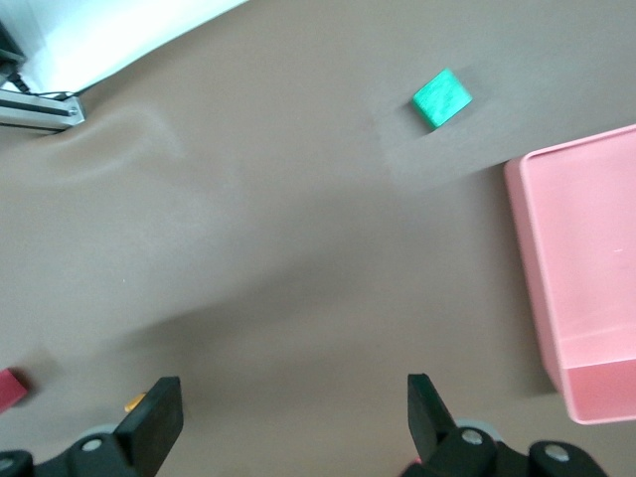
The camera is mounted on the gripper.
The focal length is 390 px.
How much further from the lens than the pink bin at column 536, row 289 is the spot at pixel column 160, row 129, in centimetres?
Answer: 8 centimetres
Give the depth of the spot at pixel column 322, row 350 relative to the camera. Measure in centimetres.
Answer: 60 centimetres
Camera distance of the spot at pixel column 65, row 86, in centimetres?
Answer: 56 centimetres
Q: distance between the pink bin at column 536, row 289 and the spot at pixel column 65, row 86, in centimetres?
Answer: 72 centimetres
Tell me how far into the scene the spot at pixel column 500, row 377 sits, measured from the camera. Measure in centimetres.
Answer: 56 centimetres
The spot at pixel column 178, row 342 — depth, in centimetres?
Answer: 64 centimetres
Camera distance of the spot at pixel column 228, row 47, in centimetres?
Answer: 53 centimetres
